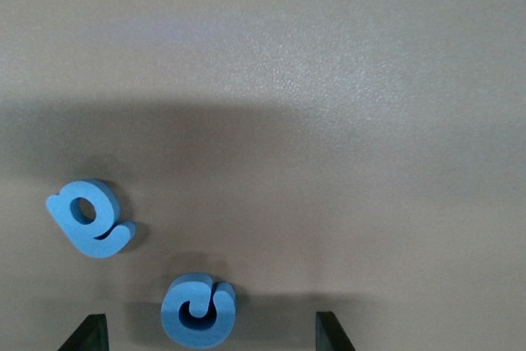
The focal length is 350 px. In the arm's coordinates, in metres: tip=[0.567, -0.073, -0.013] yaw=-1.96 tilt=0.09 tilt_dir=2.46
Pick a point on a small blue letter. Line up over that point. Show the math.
Small blue letter: at (198, 311)
Going straight down, the gripper lands at: (212, 318)
Offset right in the picture: about -0.004 m
Offset up in the picture: about 0.012 m
Picture right, in the arm's axes = (cos(yaw), sin(yaw)) = (cos(-1.96), sin(-1.96)) = (-0.379, -0.925)
Picture up, in the arm's axes = (-sin(yaw), cos(yaw)) = (0.925, -0.379)
Move = offset right * picture right + offset up * picture up = -0.004 * (-0.379, -0.925) + 0.012 * (0.925, -0.379) = (0.013, -0.001) m
Target = tip + move = (0.567, -0.073) + (0.013, -0.001) = (0.580, -0.074) m
Distance to move = sqrt(0.013^2 + (-0.001)^2) = 0.013 m
Already lined up (within 0.02 m)? 0.013 < 0.02, so yes
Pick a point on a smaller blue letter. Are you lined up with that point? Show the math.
Smaller blue letter: at (99, 238)
Going straight down, the gripper lands at: (212, 318)
Offset right in the picture: about -0.044 m
Offset up in the picture: about 0.045 m
Picture right, in the arm's axes = (cos(yaw), sin(yaw)) = (cos(-1.96), sin(-1.96)) = (-0.379, -0.925)
Picture up, in the arm's axes = (-sin(yaw), cos(yaw)) = (0.925, -0.379)
Move = offset right * picture right + offset up * picture up = -0.044 * (-0.379, -0.925) + 0.045 * (0.925, -0.379) = (0.058, 0.024) m
Target = tip + move = (0.567, -0.073) + (0.058, 0.024) = (0.625, -0.049) m
Distance to move = sqrt(0.058^2 + 0.024^2) = 0.063 m
Lined up (within 0.02 m)? 0.063 >= 0.02, so no
